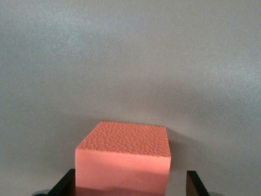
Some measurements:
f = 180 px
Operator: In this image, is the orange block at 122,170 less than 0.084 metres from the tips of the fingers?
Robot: yes
